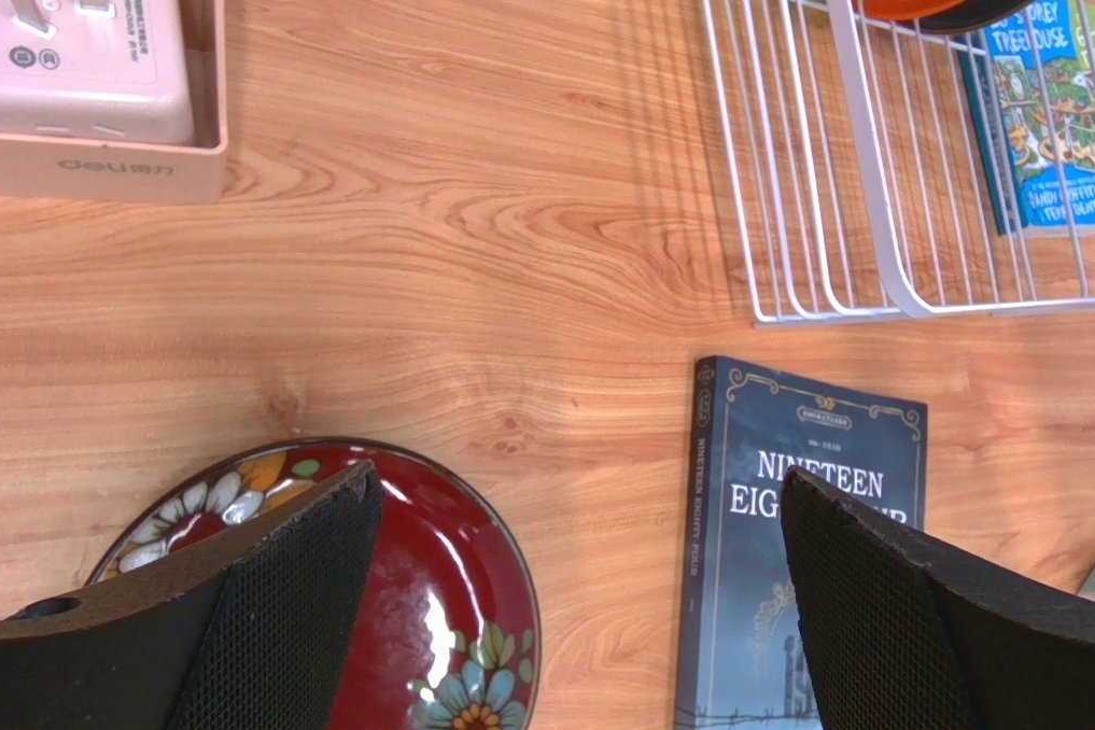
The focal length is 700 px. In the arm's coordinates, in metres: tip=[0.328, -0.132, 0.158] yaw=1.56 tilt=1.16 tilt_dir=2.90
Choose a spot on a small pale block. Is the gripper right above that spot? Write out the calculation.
Small pale block: pixel (61, 65)
Spot straight below the gripper: (414, 513)
Gap right in the picture: about -0.119 m
Gap up in the picture: about 0.115 m
Picture right, in the arm's axes = (cos(yaw), sin(yaw)) = (cos(1.56), sin(1.56)) = (0.011, 1.000)
Picture up, in the arm's axes = (-sin(yaw), cos(yaw)) = (-1.000, 0.011)
Move = gap right * picture right + gap up * picture up = -0.119 * (0.011, 1.000) + 0.115 * (-1.000, 0.011) = (-0.116, -0.118) m
Target = tip + move = (0.328, -0.132) + (-0.116, -0.118) = (0.212, -0.250) m
Distance to move = sqrt((-0.116)^2 + (-0.118)^2) = 0.165 m
Lined up (within 0.02 m)? 0.165 >= 0.02, so no
